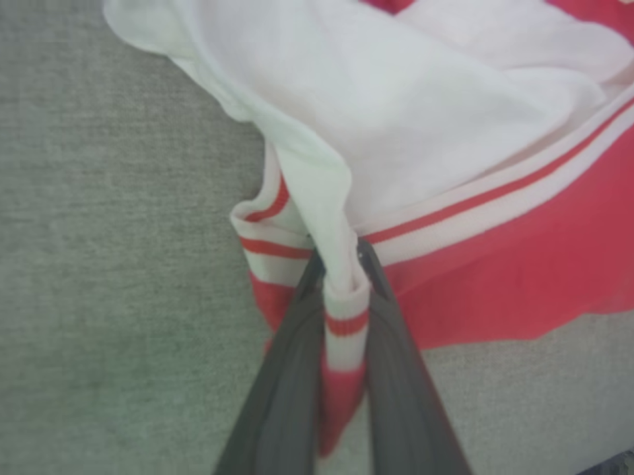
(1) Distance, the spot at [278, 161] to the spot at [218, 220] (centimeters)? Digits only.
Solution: 2.4
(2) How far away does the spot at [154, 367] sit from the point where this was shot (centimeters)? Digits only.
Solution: 10.1
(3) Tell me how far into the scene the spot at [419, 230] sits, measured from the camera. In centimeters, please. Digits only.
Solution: 10.1
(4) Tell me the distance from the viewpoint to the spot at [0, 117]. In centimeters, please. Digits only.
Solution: 8.6
